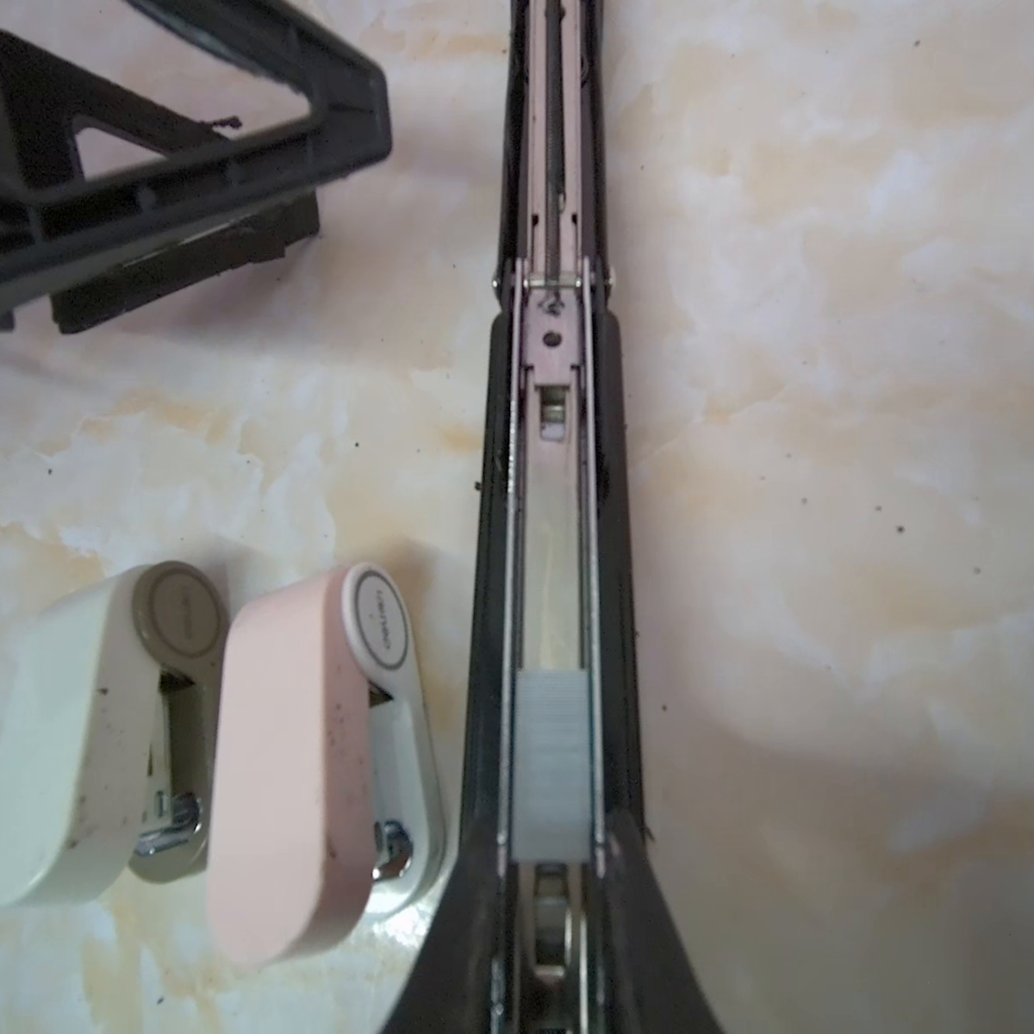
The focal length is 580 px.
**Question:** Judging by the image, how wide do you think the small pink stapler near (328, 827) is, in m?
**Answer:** Approx. 0.040 m

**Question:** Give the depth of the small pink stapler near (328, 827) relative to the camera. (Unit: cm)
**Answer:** Approx. 9.2 cm

